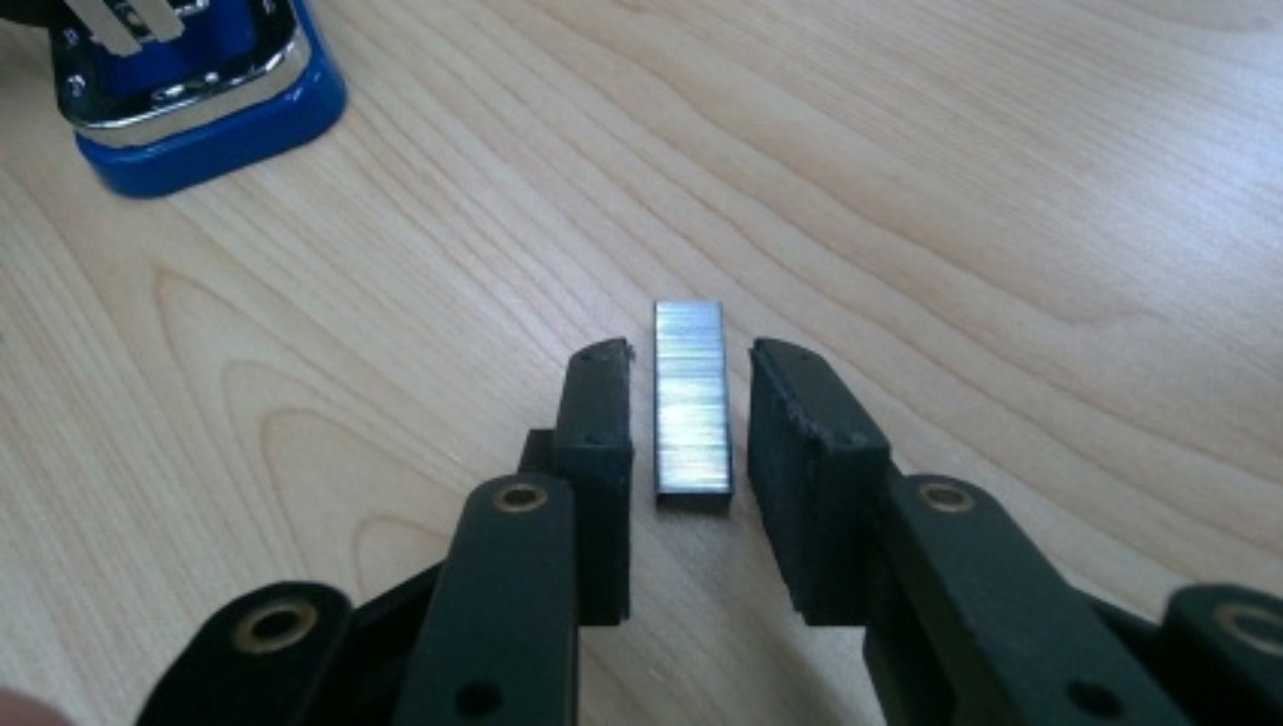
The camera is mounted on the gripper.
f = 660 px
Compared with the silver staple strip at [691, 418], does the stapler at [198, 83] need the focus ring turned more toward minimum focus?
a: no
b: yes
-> a
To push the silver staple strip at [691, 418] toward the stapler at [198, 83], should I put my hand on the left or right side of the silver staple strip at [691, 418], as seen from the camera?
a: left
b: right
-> b
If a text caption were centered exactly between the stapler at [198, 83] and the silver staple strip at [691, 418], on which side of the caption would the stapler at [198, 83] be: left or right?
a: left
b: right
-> a
